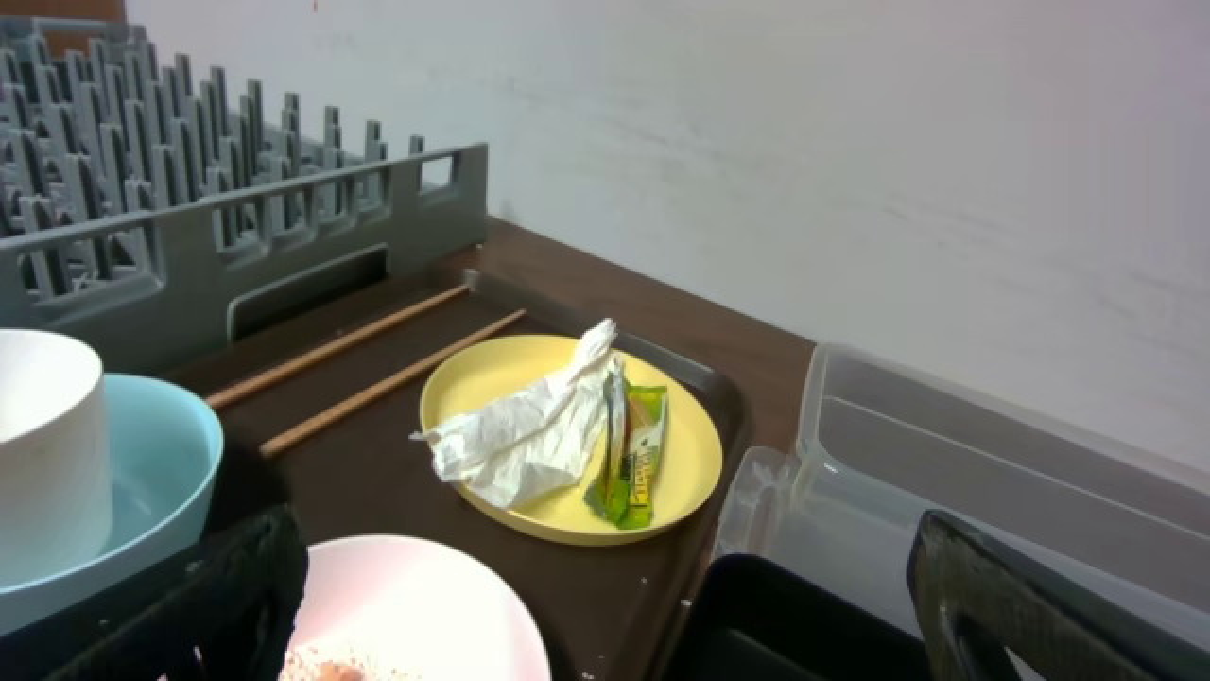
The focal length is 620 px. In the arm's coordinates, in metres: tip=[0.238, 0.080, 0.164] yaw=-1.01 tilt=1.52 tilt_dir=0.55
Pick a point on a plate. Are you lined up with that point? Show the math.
Plate: at (685, 451)
Spot straight below the gripper: below the picture
Offset right in the picture ~ 0.080 m
Offset up in the picture ~ 0.237 m
Picture right, in the arm's axes = (cos(yaw), sin(yaw)) = (cos(-1.01), sin(-1.01)) = (0.532, -0.847)
Picture up, in the arm's axes = (-sin(yaw), cos(yaw)) = (0.847, 0.532)
Move = offset right * picture right + offset up * picture up = 0.080 * (0.532, -0.847) + 0.237 * (0.847, 0.532) = (0.243, 0.058) m
Target = tip + move = (0.238, 0.080) + (0.243, 0.058) = (0.481, 0.138) m
Length of the move = sqrt(0.243**2 + 0.058**2) = 0.250 m
Lined up (within 0.02 m)? 0.250 >= 0.02, so no
